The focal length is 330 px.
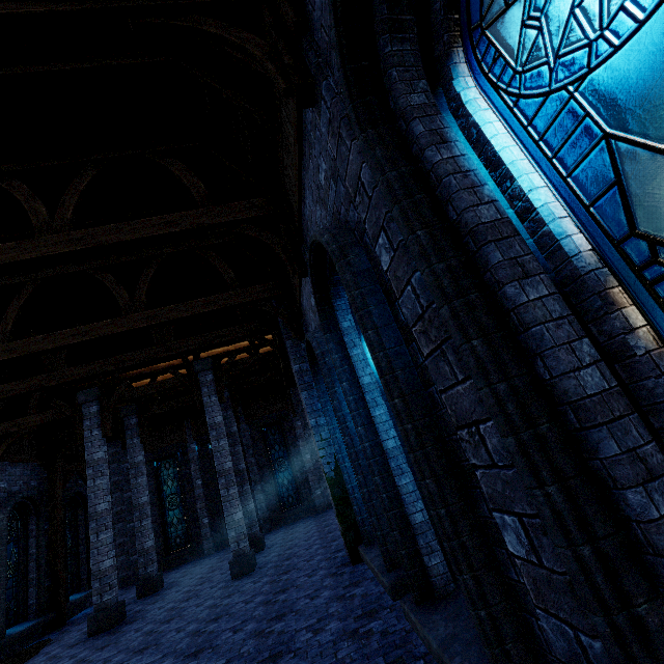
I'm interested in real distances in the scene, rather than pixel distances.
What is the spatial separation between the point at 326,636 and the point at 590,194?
20.6 feet

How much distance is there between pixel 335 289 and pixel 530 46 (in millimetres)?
3210

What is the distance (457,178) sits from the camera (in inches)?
63.2

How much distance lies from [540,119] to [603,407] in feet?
4.30

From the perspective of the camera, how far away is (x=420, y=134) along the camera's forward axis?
172 cm

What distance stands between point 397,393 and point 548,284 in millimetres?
1423

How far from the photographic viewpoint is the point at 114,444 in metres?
18.5

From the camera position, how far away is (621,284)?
1.39 metres

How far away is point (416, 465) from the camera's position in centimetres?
242

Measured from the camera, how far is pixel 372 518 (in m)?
4.91

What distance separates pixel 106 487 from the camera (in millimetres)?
11023

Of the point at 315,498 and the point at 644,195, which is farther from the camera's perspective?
the point at 315,498

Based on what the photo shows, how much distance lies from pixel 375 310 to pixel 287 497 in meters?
18.6

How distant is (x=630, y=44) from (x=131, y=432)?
17.2 m

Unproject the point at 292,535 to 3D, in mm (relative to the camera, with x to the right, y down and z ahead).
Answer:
(-1689, 8621, 14039)

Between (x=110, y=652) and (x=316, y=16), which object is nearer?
(x=316, y=16)

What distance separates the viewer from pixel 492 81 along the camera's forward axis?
1.74 m

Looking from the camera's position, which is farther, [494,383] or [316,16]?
[316,16]

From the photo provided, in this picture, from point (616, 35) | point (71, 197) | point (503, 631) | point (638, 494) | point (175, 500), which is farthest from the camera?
point (175, 500)

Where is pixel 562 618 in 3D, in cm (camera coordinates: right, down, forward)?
(112, 139, 161)

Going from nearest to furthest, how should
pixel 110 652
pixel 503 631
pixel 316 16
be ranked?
1. pixel 503 631
2. pixel 316 16
3. pixel 110 652

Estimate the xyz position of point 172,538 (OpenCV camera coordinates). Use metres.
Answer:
(-8.33, 10.83, 17.38)

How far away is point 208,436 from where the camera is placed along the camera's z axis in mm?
19250
